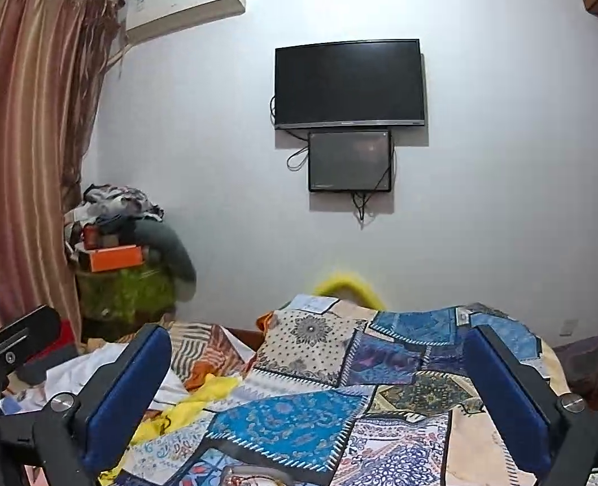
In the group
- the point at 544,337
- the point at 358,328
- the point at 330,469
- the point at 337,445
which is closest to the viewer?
the point at 330,469

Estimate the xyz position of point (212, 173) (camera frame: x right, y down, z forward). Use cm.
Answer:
(-48.5, -38.5, 187.1)

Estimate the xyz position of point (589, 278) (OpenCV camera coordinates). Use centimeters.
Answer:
(154.6, 20.8, 137.7)

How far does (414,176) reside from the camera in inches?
62.31

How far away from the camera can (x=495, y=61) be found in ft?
4.481

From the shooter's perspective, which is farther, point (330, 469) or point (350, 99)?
point (350, 99)

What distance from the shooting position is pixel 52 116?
1603mm

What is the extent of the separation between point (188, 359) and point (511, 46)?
203.8cm

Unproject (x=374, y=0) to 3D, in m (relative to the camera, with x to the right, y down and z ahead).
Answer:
(0.387, -1.271, 1.481)

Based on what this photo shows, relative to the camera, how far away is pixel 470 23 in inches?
53.74

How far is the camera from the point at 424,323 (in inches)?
39.22

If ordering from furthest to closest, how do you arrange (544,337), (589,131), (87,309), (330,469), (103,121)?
(103,121) > (87,309) > (544,337) > (589,131) > (330,469)

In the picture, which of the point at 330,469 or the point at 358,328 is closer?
the point at 330,469

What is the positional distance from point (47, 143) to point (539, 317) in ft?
9.525

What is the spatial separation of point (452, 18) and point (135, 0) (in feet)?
6.412

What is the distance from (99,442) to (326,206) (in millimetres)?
1680

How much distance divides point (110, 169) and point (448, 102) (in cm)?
209.7

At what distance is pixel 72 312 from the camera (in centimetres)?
165.3

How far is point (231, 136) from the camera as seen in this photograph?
1.810m

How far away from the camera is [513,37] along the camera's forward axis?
1.310m

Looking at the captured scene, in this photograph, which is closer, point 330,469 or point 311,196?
point 330,469

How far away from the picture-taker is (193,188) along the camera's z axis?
6.283 ft

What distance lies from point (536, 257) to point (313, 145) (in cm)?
125.8
